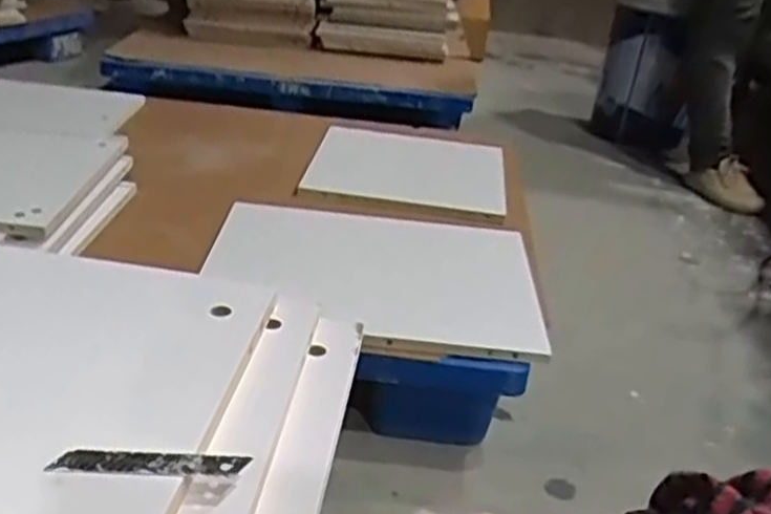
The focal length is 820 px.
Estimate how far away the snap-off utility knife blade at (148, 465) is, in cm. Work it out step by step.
Opposite edges: (55, 460), (246, 466)
Physical size ≈ 10.0 cm
Size in pixels = √((246 - 55)² + (466 - 460)²) = 191 px
Distance from the camera = focal length · physical size / size in pixels = 820 · 10.0 / 191 = 42.9 cm
